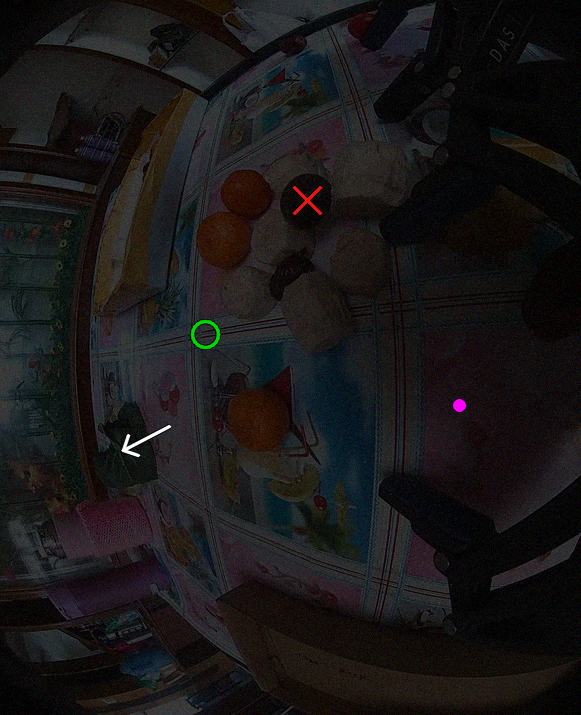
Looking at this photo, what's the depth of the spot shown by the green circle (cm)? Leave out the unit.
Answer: 19.1
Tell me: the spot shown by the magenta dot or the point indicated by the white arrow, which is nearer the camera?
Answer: spot shown by the magenta dot
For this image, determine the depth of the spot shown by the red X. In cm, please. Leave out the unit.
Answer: 10.4
